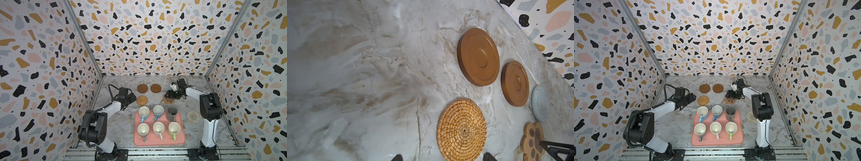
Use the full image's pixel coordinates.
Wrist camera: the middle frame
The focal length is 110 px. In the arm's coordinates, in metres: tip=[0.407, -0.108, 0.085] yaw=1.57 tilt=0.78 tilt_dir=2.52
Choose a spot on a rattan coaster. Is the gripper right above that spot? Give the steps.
Rattan coaster: pixel (463, 132)
Going straight down, the gripper lands at: (417, 141)
Gap right in the image ≈ 0.077 m
Gap up in the image ≈ 0.006 m
Image right, in the arm's axes = (cos(yaw), sin(yaw)) = (cos(1.57), sin(1.57)) = (0.001, 1.000)
Image up, in the arm's axes = (-sin(yaw), cos(yaw)) = (-1.000, 0.001)
Move = gap right * image right + gap up * image up = 0.077 * (0.001, 1.000) + 0.006 * (-1.000, 0.001) = (-0.006, 0.077) m
Target = tip + move = (0.407, -0.108) + (-0.006, 0.077) = (0.401, -0.031) m
Distance to move = sqrt((-0.006)^2 + 0.077^2) = 0.077 m
Lined up (within 0.02 m)? 0.077 >= 0.02, so no
